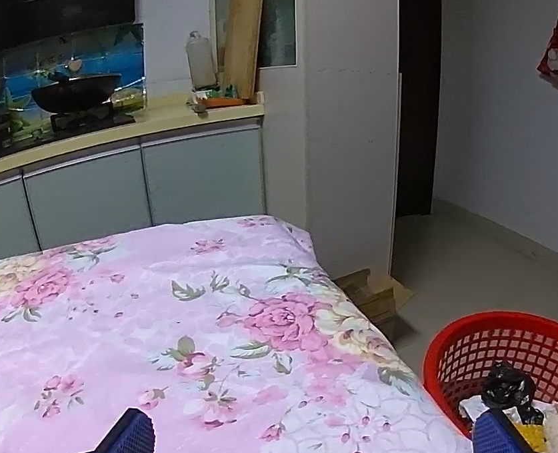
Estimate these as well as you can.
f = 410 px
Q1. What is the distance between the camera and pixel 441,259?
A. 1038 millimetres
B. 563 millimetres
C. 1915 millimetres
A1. C

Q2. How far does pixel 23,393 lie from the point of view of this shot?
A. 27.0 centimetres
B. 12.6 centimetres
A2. A

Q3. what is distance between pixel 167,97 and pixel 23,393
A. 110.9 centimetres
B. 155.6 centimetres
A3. B

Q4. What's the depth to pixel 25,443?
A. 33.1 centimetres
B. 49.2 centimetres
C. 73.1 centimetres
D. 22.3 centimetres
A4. D

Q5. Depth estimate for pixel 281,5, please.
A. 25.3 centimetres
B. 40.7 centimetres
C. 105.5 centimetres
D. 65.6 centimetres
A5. C

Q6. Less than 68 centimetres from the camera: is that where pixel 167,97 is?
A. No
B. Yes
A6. A

